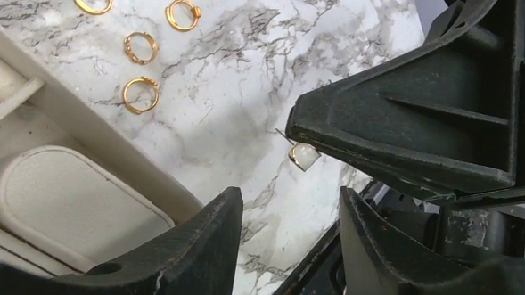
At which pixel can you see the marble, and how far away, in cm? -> column 283, row 9, 35.3 cm
